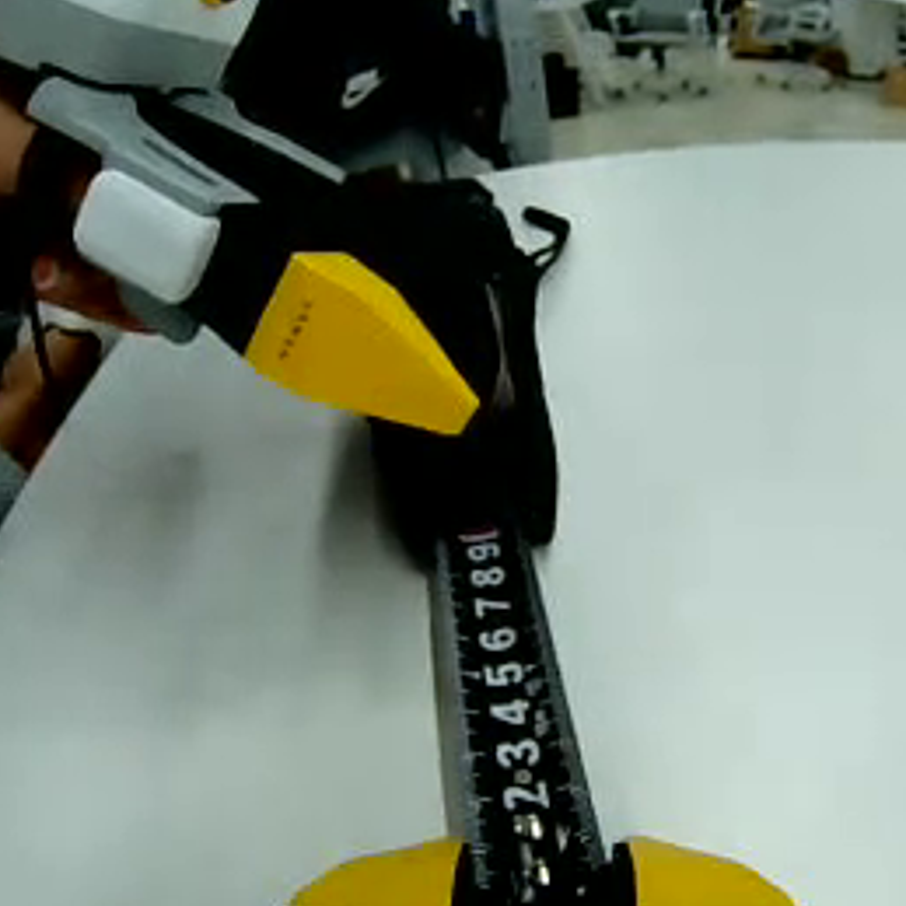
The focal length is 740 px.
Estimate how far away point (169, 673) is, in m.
0.186
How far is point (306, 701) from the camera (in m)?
0.176
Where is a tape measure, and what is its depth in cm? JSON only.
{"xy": [522, 809], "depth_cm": 11.6}
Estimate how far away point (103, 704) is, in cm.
17.7
